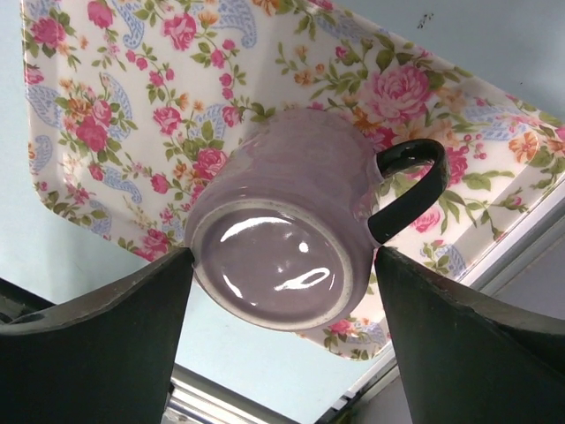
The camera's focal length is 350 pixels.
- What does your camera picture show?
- It shows a purple mug with a black handle lying on a floral tray, with my dark gripper fingers on either side of its base.
- Which is further off, the floral mat at pixel (105, 106) or the lilac mug at pixel (282, 238)?
- the floral mat
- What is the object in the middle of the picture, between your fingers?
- A purple mug
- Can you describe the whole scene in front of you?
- A shiny purple mug with a black handle lies on its side, with its base facing me, on a white tray patterned with pink roses, green leaves and blue paisley shapes. The tray sits on a pale bluish surface, with a grey area at the lower right. My two dark gripper fingers reach in from the bottom on either side of the mug.
